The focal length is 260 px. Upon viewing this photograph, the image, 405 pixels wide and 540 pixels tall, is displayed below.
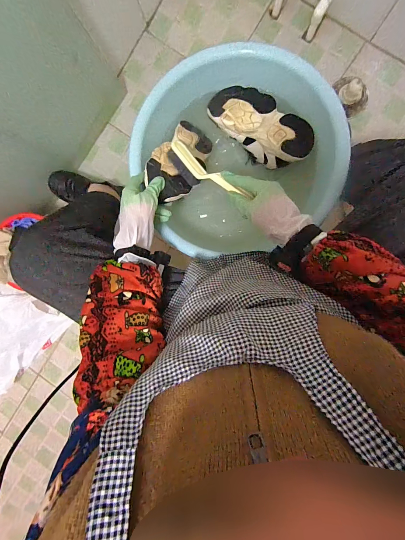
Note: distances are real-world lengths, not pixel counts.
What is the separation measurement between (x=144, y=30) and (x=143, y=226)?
802 millimetres

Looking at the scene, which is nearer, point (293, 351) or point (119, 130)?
point (293, 351)

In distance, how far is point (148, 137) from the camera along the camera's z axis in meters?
0.574

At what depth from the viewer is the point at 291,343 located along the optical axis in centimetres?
26.2

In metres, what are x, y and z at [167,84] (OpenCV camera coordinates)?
(-0.074, -0.394, 0.550)

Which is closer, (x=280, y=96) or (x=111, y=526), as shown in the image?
(x=111, y=526)

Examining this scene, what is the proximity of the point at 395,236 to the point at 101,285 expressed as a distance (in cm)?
47.3

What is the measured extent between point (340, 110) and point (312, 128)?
0.215 ft

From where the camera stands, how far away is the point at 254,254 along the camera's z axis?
0.495 metres

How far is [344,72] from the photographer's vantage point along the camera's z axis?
789 millimetres

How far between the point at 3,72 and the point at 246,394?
79.4 cm

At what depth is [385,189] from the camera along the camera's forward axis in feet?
1.400

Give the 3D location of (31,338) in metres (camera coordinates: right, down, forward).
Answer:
(-0.616, 0.246, 0.931)

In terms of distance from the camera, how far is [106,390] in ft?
1.054

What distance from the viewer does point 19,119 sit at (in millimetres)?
645

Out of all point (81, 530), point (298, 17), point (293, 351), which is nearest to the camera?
point (81, 530)

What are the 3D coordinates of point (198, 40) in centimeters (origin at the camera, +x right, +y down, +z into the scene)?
(-1.3, -73.2, 82.4)

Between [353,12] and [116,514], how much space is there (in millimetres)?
1173

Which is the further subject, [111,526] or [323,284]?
[323,284]

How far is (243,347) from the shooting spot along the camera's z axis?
0.263 metres

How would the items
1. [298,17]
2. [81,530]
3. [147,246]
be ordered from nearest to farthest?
[81,530] < [147,246] < [298,17]

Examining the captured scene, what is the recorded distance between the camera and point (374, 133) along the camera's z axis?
2.591 feet

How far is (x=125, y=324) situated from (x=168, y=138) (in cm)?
46.3
